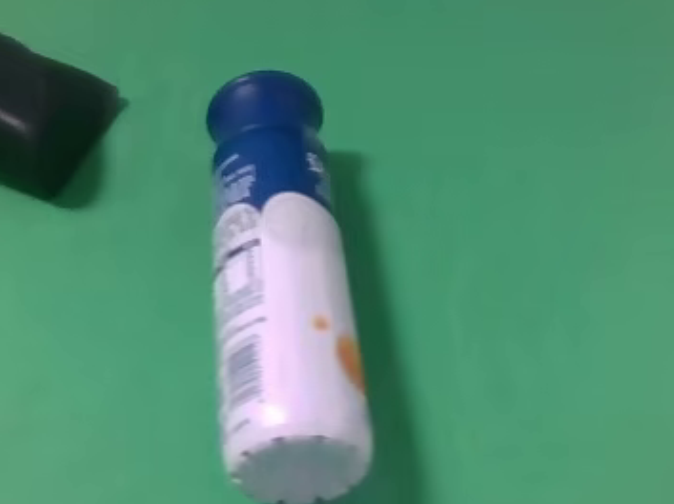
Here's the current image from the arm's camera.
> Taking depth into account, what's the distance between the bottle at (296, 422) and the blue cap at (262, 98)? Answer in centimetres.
Approx. 15 cm.
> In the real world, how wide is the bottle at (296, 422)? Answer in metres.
Approx. 0.05 m.
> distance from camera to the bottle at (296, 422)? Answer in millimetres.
Approx. 376 mm.
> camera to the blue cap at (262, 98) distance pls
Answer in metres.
Approx. 0.47 m.
